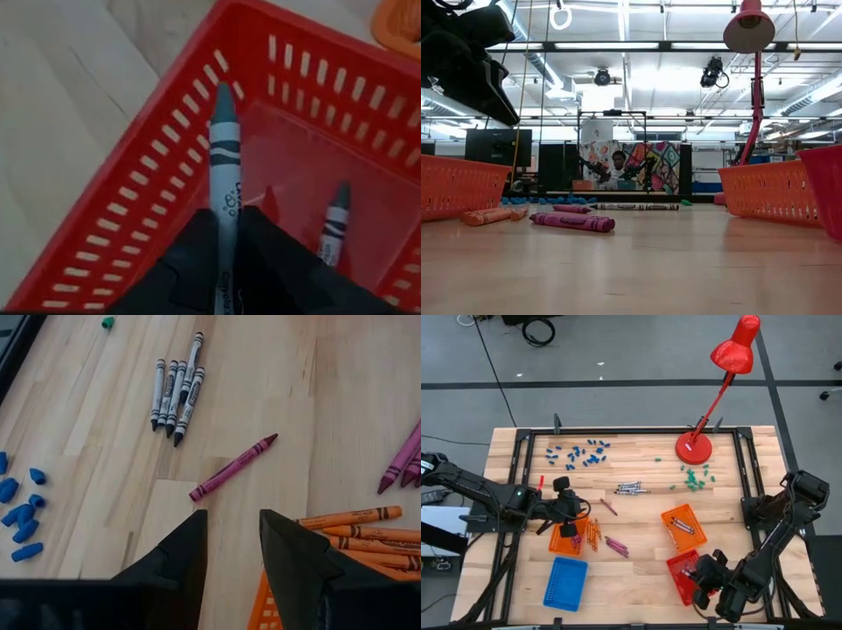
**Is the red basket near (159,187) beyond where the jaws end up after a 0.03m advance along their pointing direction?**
yes

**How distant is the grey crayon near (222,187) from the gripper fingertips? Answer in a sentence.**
The gap between the jaw tips and the grey crayon near (222,187) is about 0.013m.

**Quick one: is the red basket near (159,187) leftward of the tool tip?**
yes

